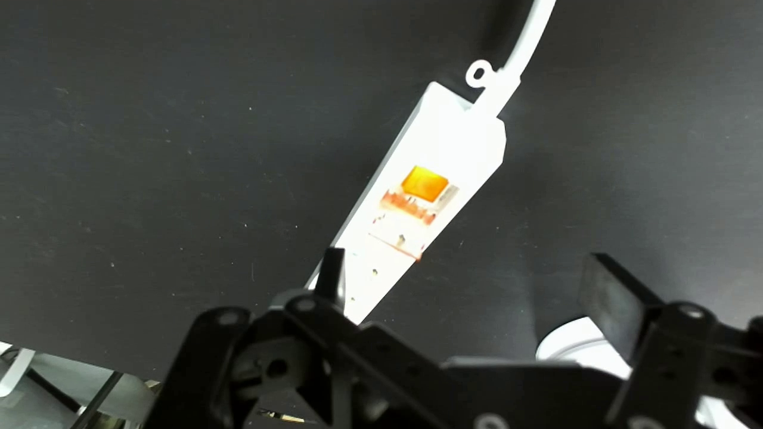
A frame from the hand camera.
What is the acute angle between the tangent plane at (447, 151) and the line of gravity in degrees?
80 degrees
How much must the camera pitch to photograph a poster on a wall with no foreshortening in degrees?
47 degrees
